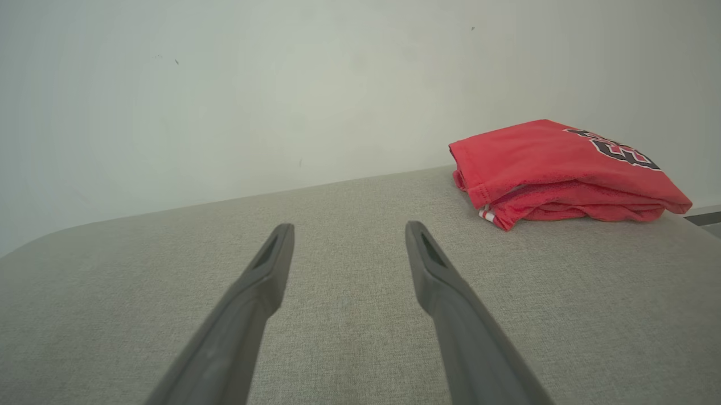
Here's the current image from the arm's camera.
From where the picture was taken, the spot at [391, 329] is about 199 millimeters away.
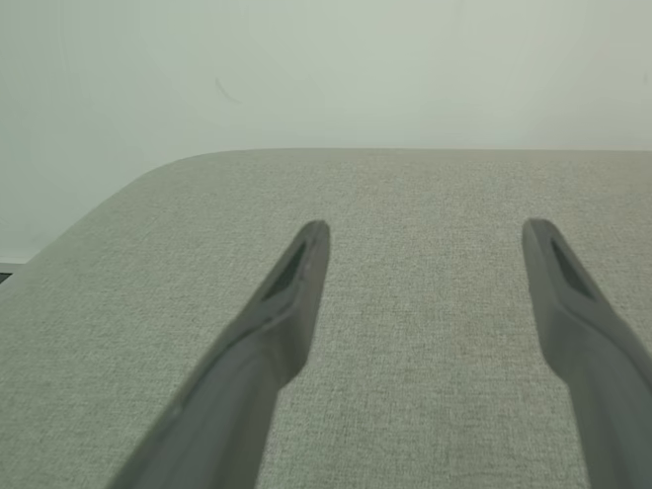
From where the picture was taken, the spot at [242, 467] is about 74 millimeters away.
